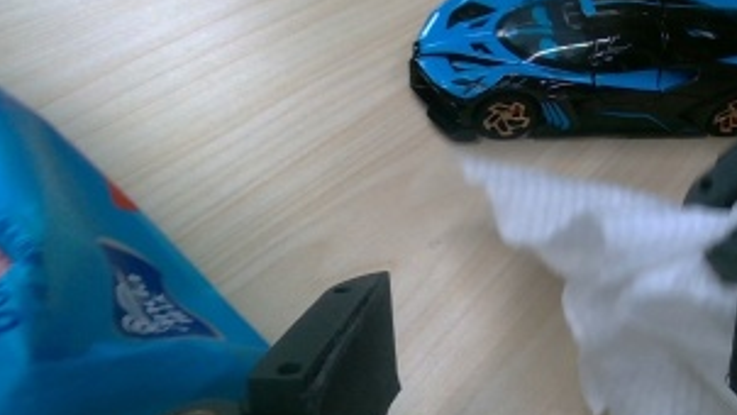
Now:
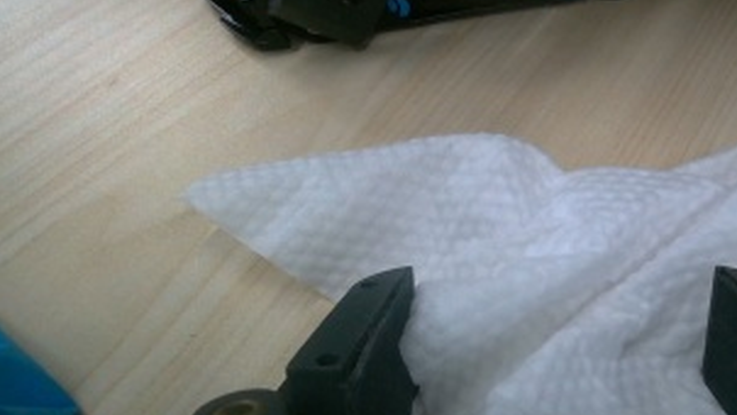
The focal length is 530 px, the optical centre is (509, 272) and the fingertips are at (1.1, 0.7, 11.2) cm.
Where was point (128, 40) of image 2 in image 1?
[334, 115]
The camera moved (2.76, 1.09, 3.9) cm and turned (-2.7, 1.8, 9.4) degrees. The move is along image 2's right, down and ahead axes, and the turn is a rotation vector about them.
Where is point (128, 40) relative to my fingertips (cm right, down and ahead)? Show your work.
In image 1: (334, 115)
Lens distortion: small
With the camera's turn undone = (334, 115) rotated by (2.7, -1.8, -9.4) degrees = (287, 119)
Disparity in x = 287 - 128 = 159 px
Pixels from centre = 287 - 509 = -222 px
Depth = (focal length * move right - pixels from centre * move ahead) / disparity = (530 * 2.76 - (-222) * 3.9) / 159 = (1462.8 - (-865.8)) / 159 = 2328.6 / 159 = 14.6 cm
Right of the camera = (x - centre x) * depth / focal length = (128 - 509) * 14.6 / 530 = -10.5 cm
Down from the camera = (y - centre y) * depth / focal length = (40 - 272) * 14.6 / 530 = -6.4 cm
Offset = (right, down, depth) - fingertips = (-10.5, -6.4, 14.6) - (1.1, 0.7, 11.2) = (-11.6, -7.1, 3.4) cm
Would the fingertips close on that exact spot? no
